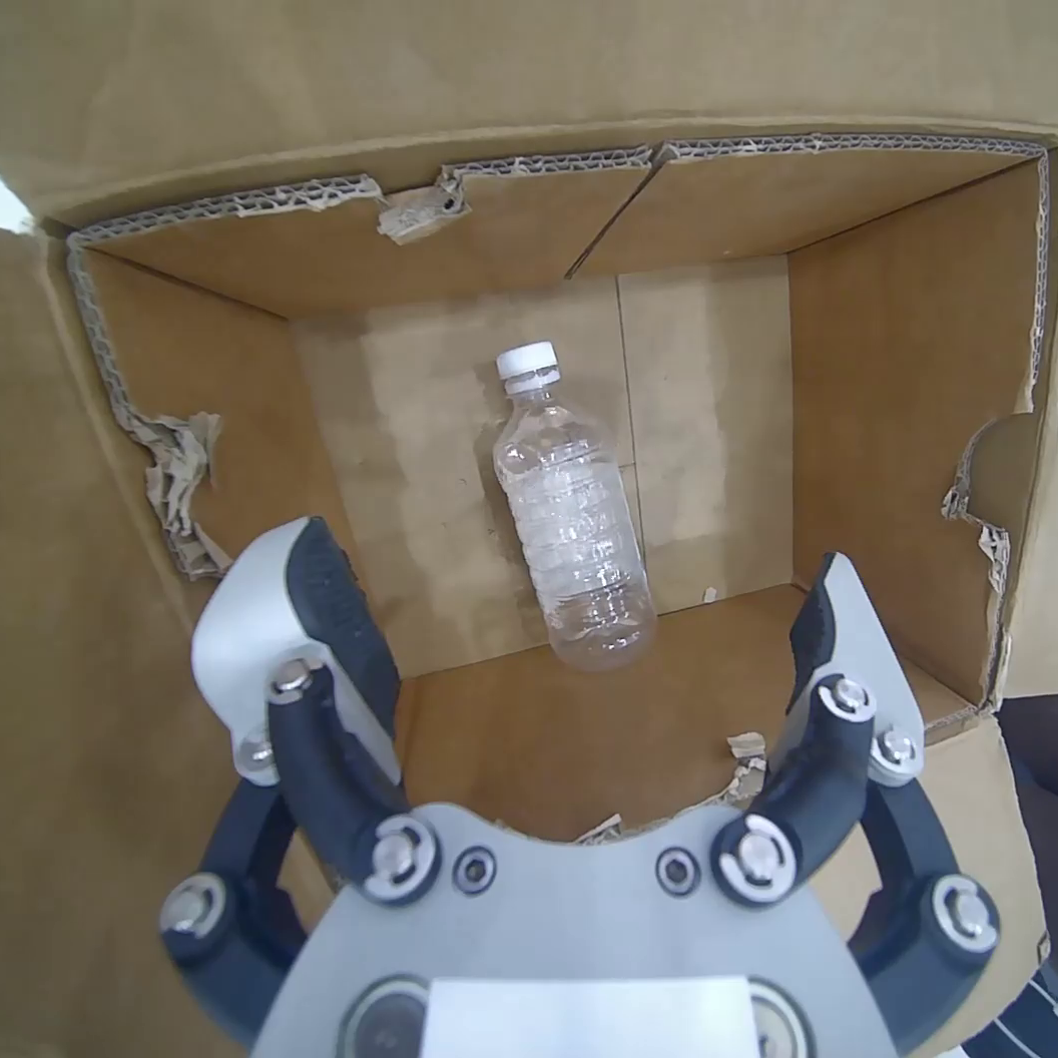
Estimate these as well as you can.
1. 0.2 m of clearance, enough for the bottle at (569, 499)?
Yes
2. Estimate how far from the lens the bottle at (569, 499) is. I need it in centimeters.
25.6
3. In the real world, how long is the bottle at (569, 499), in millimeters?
185
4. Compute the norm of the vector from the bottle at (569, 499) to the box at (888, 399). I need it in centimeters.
17.3
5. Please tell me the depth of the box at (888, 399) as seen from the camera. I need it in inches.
9.6
